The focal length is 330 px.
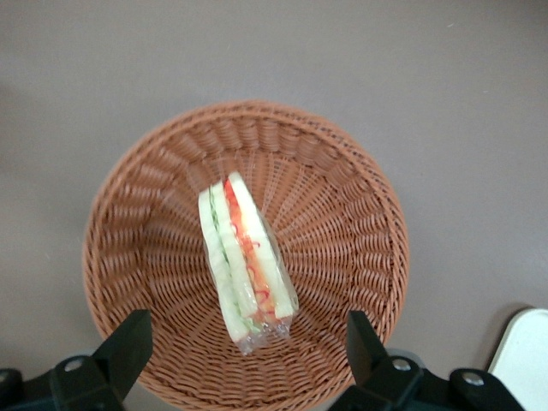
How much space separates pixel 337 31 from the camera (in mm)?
344

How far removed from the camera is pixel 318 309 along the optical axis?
0.342m

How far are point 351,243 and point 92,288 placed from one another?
0.250 meters

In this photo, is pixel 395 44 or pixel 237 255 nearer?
pixel 237 255

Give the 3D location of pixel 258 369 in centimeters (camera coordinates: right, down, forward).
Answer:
(-1.9, 16.3, 33.9)

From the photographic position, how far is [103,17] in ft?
1.082

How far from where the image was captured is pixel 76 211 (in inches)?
13.40

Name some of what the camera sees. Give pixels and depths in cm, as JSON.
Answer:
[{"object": "basket", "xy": [128, 214], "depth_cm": 31.1}, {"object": "wedge", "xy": [247, 263], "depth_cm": 24.6}]

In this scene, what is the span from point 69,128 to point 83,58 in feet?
0.232

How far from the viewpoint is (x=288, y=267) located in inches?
13.29

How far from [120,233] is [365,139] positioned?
0.860 feet

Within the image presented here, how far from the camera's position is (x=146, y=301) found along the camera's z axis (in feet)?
1.093

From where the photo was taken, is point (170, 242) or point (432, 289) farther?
point (432, 289)

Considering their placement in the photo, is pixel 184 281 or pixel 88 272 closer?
pixel 88 272

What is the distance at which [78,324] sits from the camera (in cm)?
34.7

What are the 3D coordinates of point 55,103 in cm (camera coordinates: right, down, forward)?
(-22.3, -10.8, 33.2)

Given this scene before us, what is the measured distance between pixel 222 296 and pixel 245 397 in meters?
0.144

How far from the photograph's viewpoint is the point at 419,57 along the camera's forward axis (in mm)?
350
